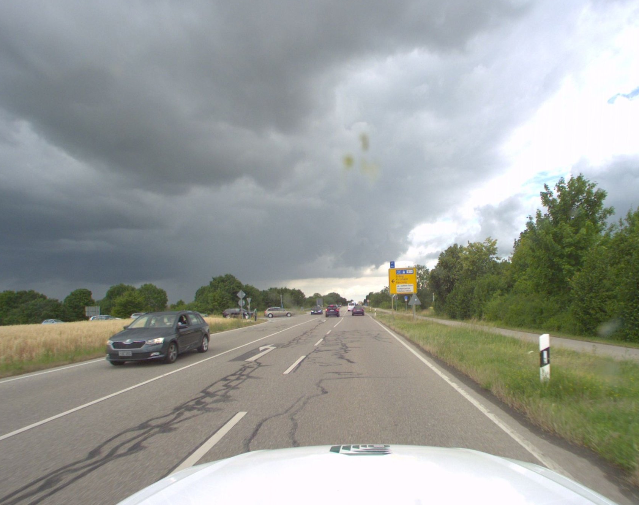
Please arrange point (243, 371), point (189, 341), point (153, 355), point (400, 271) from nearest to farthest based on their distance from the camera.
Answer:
point (243, 371) → point (153, 355) → point (189, 341) → point (400, 271)

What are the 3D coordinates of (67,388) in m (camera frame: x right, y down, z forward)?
(-4.99, 2.71, 7.54)

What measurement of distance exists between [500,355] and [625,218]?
58.3ft

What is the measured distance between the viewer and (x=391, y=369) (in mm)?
8177

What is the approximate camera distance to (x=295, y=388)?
652cm

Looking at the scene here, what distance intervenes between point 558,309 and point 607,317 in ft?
14.4

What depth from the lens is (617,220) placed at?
58.2 ft

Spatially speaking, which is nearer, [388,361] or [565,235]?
[388,361]

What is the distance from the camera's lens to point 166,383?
7.48m

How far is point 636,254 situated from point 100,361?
64.0 ft

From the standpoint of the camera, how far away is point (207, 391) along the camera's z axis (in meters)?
6.45

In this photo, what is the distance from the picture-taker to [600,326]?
1348cm

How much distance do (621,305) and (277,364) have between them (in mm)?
11998

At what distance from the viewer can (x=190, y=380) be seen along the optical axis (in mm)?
7722

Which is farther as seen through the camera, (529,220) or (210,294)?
(210,294)

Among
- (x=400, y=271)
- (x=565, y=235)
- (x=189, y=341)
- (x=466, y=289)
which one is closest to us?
(x=189, y=341)

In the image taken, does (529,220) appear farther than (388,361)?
Yes

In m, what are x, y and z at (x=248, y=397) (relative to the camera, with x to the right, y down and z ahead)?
(-1.19, 2.40, 6.04)

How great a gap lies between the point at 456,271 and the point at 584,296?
83.8ft

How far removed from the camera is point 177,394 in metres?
6.41

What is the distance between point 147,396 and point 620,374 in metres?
8.19

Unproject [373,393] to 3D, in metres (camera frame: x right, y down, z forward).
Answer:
(0.92, 2.39, 6.01)

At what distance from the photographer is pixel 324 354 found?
11190 millimetres
